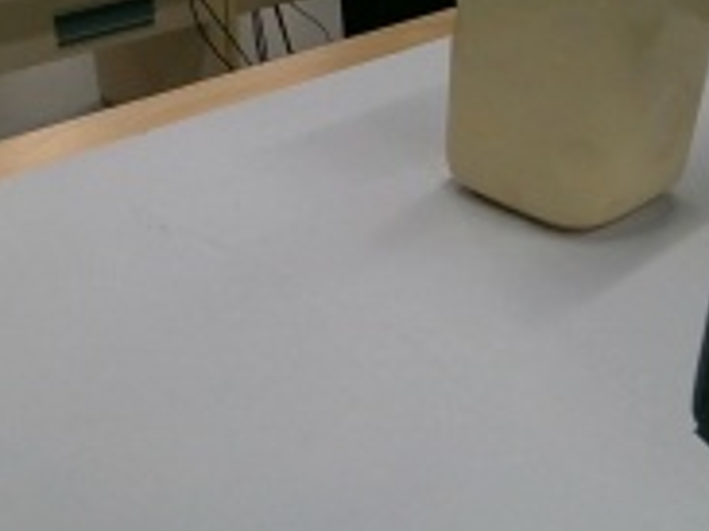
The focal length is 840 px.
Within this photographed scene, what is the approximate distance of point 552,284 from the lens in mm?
321

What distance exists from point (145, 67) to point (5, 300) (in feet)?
5.415

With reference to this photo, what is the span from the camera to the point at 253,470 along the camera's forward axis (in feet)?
0.765

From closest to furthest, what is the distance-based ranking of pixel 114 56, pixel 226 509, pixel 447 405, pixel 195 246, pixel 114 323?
pixel 226 509
pixel 447 405
pixel 114 323
pixel 195 246
pixel 114 56

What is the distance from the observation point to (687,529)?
22.5 cm

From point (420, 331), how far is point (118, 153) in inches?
7.94

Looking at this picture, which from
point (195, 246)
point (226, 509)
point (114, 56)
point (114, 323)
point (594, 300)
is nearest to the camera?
point (226, 509)

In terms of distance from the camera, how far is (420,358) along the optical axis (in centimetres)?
28.0

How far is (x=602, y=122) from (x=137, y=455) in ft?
0.666

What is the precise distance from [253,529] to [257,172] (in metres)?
0.215

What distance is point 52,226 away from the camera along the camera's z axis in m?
0.346

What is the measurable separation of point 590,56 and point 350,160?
13.5cm

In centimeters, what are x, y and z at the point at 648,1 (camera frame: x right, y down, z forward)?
(9.9, -9.0, 29.9)

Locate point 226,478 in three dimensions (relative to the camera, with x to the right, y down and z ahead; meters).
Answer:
(-0.036, 0.058, 0.230)

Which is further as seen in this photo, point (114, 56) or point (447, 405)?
point (114, 56)

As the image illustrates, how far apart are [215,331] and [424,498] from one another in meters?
0.096

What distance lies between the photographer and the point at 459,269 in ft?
1.074

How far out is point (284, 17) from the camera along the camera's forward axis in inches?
71.17

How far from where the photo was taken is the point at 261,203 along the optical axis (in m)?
0.369

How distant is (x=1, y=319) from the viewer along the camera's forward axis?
28.8 centimetres

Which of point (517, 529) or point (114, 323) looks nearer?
point (517, 529)

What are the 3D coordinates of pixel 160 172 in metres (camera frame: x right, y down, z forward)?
(-0.094, -0.045, 0.396)

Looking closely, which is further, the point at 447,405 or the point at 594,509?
the point at 447,405
